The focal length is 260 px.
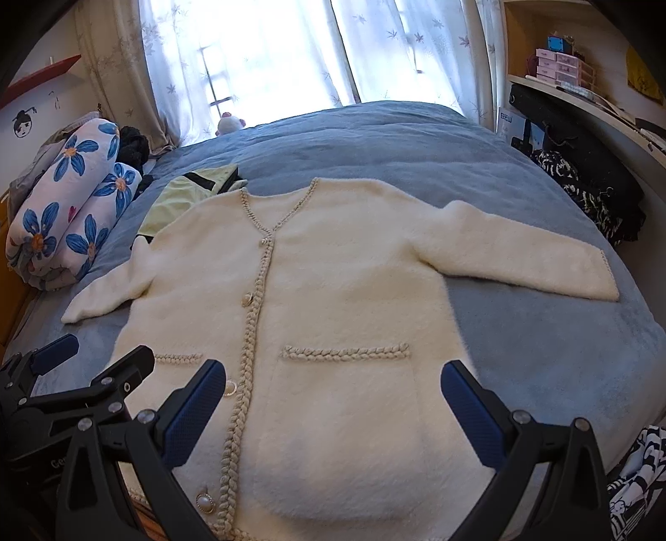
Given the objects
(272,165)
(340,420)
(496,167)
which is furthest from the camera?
(272,165)

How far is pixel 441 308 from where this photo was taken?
293 millimetres

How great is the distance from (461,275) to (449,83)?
123.6 cm

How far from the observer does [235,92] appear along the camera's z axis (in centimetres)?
110.8

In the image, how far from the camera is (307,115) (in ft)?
3.513

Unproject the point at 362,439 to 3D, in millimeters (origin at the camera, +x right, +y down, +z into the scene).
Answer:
(26, 149, 189)

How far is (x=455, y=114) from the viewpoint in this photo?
0.897 meters

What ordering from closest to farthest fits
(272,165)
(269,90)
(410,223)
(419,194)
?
(410,223) < (419,194) < (272,165) < (269,90)

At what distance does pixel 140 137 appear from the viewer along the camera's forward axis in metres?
0.892

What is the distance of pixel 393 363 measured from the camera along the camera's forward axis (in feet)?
0.817

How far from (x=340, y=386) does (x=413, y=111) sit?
3.584ft

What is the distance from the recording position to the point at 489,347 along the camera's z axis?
0.822 feet

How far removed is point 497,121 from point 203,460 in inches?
66.18

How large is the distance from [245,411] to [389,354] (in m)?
0.163

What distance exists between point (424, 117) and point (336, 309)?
92.2cm

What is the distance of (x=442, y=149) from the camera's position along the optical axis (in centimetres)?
63.0

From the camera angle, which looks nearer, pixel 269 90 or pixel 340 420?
pixel 340 420

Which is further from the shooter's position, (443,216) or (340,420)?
(443,216)

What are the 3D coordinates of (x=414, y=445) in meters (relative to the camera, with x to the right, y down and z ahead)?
(0.071, 0.151, 0.176)

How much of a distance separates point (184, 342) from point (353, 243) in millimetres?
292

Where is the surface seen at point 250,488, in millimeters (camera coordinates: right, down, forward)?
(-75, 194, 159)

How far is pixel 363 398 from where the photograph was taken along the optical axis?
8.78 inches

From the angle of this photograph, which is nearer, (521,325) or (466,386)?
(466,386)
